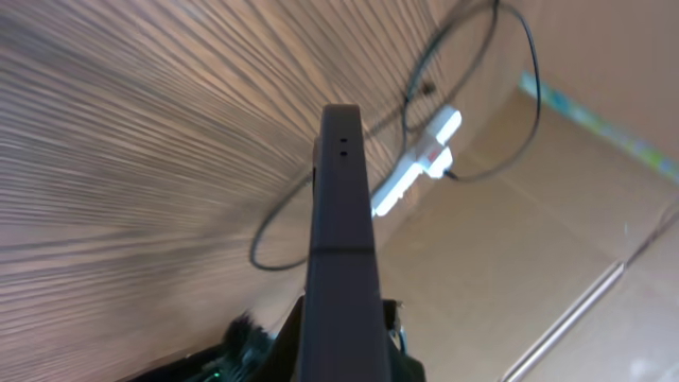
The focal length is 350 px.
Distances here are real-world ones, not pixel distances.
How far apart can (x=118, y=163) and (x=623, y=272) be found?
3.209ft

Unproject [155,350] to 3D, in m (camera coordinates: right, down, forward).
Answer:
(-0.195, 0.167, 0.359)

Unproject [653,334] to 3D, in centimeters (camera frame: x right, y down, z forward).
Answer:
(68.1, 31.2, 74.5)

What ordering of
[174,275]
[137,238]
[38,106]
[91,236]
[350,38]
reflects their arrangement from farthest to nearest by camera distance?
[174,275], [350,38], [137,238], [91,236], [38,106]

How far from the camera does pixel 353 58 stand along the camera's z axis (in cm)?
27.9

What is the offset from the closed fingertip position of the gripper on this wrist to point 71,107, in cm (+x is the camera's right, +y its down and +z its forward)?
(-11.6, -7.0, 5.3)

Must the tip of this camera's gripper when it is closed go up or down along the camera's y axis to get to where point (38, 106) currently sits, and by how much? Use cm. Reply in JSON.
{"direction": "up", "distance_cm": 6.8}

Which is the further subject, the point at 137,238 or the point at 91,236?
the point at 137,238

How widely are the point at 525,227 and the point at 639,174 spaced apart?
10.51 inches

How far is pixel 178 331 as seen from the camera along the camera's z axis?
1.211 feet

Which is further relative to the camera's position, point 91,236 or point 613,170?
point 613,170

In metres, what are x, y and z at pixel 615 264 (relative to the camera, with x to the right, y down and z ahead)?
(0.626, 0.166, 0.776)

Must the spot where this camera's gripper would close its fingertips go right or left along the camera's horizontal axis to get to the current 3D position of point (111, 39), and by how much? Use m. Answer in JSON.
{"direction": "left", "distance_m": 0.095}

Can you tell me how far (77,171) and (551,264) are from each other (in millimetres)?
929

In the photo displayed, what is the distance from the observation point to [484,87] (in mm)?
641

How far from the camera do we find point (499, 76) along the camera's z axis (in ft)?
2.210

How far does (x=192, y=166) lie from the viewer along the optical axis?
0.741 ft

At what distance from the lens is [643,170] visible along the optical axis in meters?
0.776

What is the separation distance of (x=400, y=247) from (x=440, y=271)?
12.2 cm

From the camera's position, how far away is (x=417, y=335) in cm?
91.7

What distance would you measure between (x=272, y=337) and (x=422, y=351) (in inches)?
37.67

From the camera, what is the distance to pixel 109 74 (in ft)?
0.498

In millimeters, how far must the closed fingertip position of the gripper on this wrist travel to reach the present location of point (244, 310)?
422

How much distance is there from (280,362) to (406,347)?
0.084 feet

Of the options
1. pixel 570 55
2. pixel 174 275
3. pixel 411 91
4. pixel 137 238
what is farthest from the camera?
pixel 570 55

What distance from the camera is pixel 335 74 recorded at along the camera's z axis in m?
0.276

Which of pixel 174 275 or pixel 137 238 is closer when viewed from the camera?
pixel 137 238
